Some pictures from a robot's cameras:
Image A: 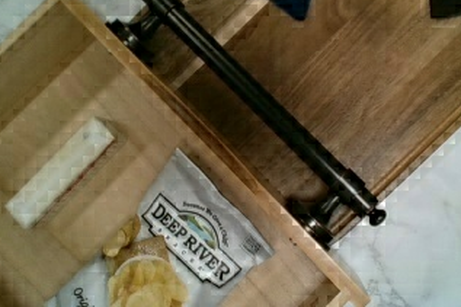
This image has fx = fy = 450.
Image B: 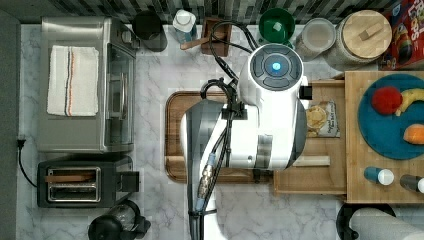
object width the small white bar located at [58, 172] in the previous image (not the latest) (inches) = 1.1
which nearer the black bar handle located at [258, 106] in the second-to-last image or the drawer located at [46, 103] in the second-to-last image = black bar handle
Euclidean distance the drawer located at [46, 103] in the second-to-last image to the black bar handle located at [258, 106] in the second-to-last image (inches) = 8.7
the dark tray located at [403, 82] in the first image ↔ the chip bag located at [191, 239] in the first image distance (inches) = 9.9
